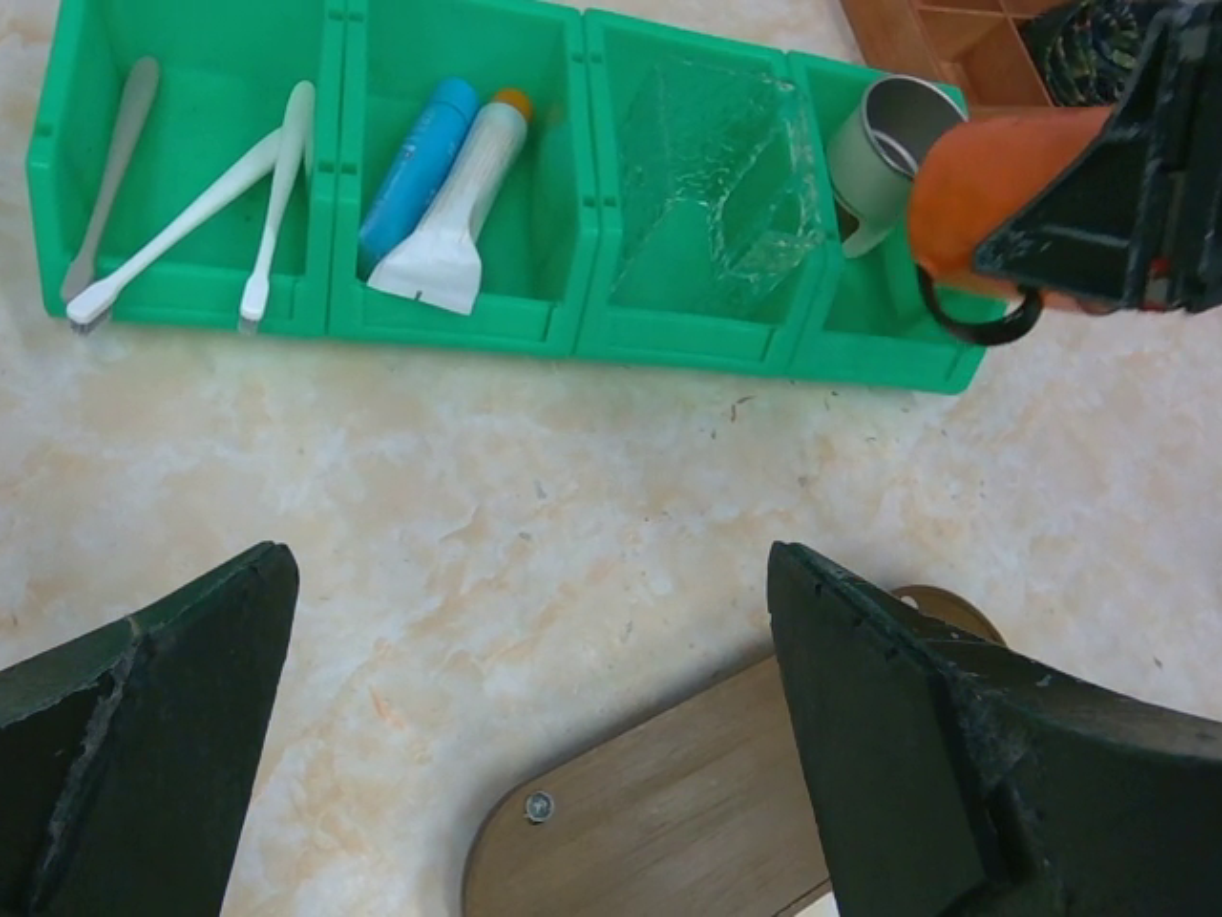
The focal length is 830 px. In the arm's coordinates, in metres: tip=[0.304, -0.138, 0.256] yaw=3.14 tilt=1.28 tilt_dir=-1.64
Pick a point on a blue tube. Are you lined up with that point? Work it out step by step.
Blue tube: at (438, 134)
Spot straight below the gripper: (402, 711)
Offset right in the picture ≈ -0.003 m
Offset up in the picture ≈ 0.288 m
Picture right, in the arm's axes = (cos(yaw), sin(yaw)) = (cos(3.14), sin(3.14)) = (-1.000, 0.002)
Picture up, in the arm's axes = (-sin(yaw), cos(yaw)) = (-0.002, -1.000)
Move = offset right × picture right + offset up × picture up = -0.003 × (-1.000, 0.002) + 0.288 × (-0.002, -1.000) = (0.002, -0.288) m
New position = tip + move = (0.304, -0.138) + (0.002, -0.288) = (0.306, -0.426) m
Distance to move = √(0.002² + (-0.288)²) = 0.288 m
Lined up (within 0.02 m)? 0.288 ≥ 0.02, so no
